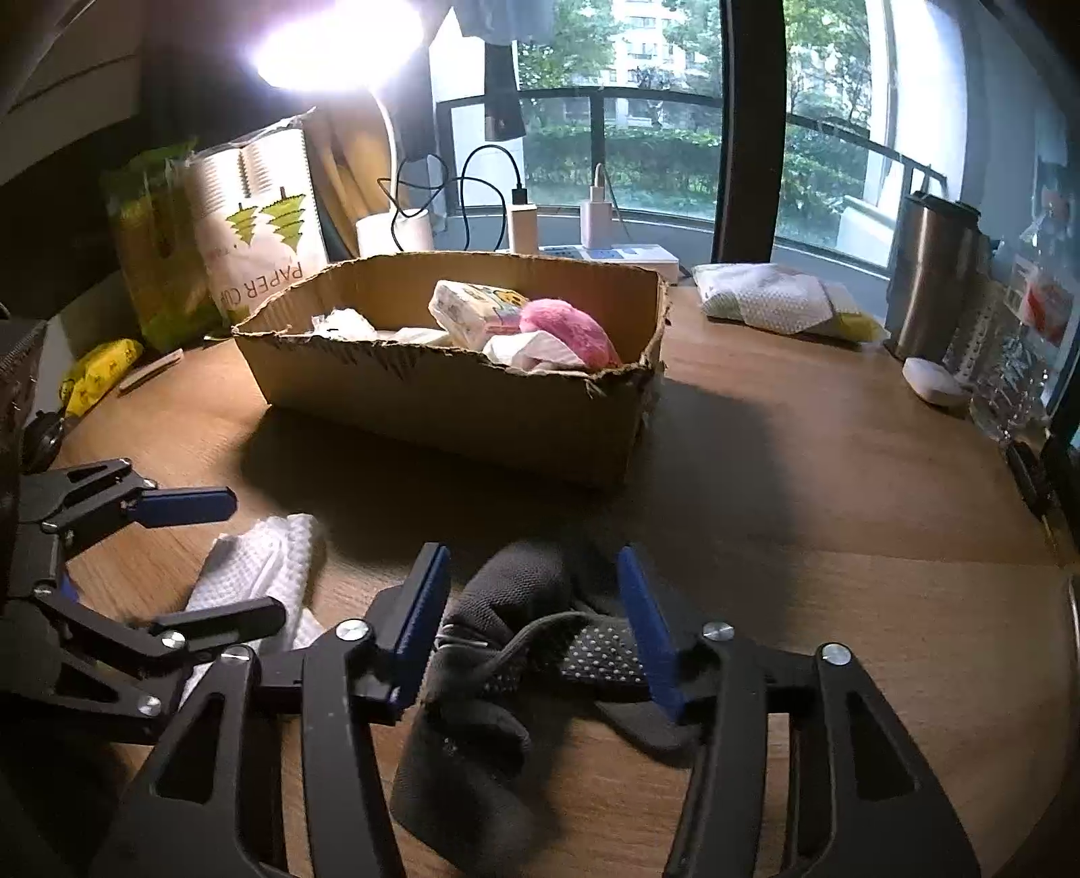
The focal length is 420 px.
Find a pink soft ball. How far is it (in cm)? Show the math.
Position in the image: (553, 315)
Edges: (525, 306), (618, 357)
Size in the image = sqrt((618 - 525)^2 + (357 - 306)^2) = 106 px
True size: about 5.5 cm
Distance = focal length * true size / size in the image = 420 * 5.5 / 106 = 21.8 cm
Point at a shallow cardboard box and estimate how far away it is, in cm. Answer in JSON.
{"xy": [572, 428], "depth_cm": 16.5}
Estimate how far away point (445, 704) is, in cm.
10.0
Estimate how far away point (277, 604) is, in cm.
12.3
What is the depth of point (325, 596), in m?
0.15
